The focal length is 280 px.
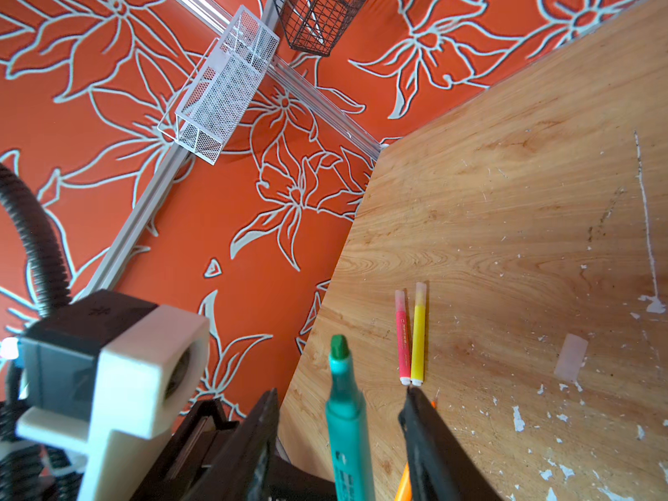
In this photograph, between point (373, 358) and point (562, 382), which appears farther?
point (373, 358)

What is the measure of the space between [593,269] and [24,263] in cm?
81.5

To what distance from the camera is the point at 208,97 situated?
1.647 ft

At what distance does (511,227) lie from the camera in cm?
34.8

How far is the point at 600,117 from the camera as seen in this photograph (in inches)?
12.14

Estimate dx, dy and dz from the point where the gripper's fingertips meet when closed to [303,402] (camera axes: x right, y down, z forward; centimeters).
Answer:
(-6.2, 23.6, 47.7)

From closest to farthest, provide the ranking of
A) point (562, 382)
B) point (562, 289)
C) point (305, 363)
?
point (562, 382)
point (562, 289)
point (305, 363)

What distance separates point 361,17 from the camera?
0.524 metres

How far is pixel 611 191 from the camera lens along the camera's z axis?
0.888 ft

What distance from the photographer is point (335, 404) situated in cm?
9.7

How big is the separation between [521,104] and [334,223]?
1.578 ft

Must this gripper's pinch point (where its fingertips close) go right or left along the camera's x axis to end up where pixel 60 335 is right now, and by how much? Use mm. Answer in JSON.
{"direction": "left", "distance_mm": 86}

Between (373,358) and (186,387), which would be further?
(373,358)

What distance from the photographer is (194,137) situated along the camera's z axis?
0.556m

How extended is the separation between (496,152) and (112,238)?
70.4 centimetres

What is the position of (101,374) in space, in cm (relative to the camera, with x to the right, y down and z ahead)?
(-7.1, 3.6, 9.0)

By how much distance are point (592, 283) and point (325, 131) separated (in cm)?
67.7

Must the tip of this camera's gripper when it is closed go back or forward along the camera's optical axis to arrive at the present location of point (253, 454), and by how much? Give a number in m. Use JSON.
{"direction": "back", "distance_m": 0.025}

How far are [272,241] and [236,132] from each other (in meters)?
0.255

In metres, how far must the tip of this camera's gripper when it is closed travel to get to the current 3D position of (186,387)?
0.062

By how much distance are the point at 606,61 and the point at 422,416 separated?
0.480 meters

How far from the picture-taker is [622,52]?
319 millimetres

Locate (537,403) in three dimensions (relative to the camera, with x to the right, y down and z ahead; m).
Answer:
(0.184, 0.129, 0.252)

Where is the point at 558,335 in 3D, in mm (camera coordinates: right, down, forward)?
(211, 75, 259)

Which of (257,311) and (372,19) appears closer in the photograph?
(372,19)

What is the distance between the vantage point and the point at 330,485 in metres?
0.132

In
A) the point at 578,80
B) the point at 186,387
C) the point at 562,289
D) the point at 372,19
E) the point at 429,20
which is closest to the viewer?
the point at 186,387
